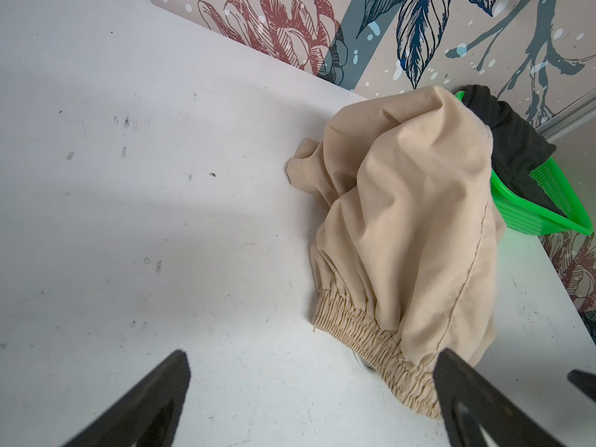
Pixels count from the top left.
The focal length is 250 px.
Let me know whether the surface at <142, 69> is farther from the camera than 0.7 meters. no
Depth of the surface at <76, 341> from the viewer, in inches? 7.4 inches
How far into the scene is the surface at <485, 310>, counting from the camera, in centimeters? 19.9 centimeters
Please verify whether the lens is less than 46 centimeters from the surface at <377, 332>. yes
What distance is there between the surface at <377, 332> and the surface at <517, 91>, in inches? 26.3 inches
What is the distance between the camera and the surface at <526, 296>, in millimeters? 468 millimeters
